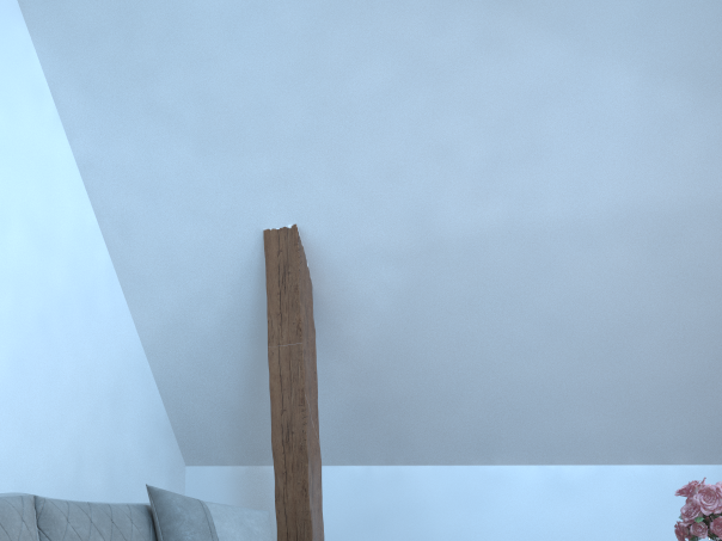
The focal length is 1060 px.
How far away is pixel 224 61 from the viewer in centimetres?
401

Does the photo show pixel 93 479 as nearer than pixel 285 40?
No

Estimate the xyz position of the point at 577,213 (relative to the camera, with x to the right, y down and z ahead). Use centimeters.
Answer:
(78, -20, 394)

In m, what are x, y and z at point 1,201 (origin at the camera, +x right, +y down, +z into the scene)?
(-1.34, -0.26, 3.91)

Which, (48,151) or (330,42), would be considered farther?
(48,151)

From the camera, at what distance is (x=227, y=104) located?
409cm

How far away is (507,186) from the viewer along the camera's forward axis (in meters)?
3.96

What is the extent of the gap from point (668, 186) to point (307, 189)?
4.36 feet

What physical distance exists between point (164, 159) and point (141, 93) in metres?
0.28

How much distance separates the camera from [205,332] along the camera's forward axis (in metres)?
4.64

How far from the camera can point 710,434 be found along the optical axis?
13.9 feet

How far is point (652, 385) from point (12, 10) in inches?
113

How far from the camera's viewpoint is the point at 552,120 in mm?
3800

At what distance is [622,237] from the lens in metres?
3.94

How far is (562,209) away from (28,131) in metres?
2.06

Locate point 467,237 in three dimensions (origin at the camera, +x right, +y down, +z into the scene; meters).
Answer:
(0.40, -0.12, 4.10)

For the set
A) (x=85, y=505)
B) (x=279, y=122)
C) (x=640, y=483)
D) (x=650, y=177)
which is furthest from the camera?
(x=640, y=483)

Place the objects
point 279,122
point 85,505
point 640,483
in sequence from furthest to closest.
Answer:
point 640,483
point 279,122
point 85,505

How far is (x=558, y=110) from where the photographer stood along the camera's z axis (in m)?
3.78

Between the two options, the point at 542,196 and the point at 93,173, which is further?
the point at 93,173

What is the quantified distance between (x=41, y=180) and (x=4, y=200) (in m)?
0.26

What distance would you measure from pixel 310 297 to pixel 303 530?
0.94 meters

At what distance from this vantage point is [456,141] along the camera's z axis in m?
3.93
